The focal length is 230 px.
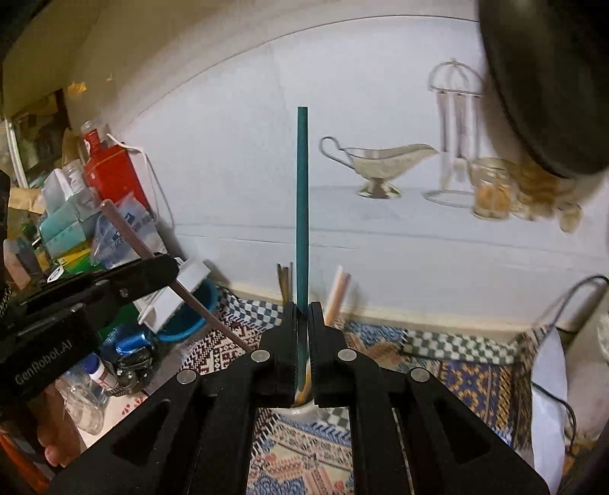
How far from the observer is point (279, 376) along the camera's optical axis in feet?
0.23

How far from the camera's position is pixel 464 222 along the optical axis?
22.7 centimetres

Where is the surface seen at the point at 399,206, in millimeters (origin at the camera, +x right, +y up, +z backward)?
(119, 53, -256)

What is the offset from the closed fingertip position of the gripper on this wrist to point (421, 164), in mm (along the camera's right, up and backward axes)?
(131, 130, -85)

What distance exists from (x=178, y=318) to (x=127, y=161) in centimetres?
37.7

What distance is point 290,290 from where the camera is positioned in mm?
282

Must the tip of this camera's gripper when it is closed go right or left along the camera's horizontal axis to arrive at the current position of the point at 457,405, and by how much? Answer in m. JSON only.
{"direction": "right", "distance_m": 0.047}

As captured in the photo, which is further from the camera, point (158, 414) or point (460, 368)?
point (460, 368)

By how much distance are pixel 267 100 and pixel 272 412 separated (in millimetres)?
436

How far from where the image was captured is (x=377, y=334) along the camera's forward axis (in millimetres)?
365

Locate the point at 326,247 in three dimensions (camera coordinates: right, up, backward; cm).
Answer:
(4.2, 0.6, -34.2)

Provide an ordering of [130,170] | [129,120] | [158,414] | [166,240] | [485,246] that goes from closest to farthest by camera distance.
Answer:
1. [158,414]
2. [485,246]
3. [129,120]
4. [130,170]
5. [166,240]

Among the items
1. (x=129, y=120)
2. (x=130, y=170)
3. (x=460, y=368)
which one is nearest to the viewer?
(x=460, y=368)

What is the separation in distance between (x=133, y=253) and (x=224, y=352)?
261 mm

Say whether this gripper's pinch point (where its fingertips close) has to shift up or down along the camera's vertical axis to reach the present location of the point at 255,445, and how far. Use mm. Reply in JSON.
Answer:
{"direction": "down", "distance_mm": 253}

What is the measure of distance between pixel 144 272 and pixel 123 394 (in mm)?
453

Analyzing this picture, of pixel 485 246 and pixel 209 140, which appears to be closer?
pixel 485 246

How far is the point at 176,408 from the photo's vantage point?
1.96 inches

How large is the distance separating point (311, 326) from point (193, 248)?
1.571 feet

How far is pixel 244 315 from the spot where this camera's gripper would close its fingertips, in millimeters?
385

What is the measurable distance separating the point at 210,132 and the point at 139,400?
514 millimetres

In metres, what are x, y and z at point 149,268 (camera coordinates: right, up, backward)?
(-0.087, -0.010, -0.119)

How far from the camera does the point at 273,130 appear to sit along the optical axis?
0.26 meters

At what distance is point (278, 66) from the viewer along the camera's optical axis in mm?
203

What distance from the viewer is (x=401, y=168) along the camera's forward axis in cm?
22.8

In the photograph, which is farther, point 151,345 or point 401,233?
point 151,345

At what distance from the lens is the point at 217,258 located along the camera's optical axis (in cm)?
48.6
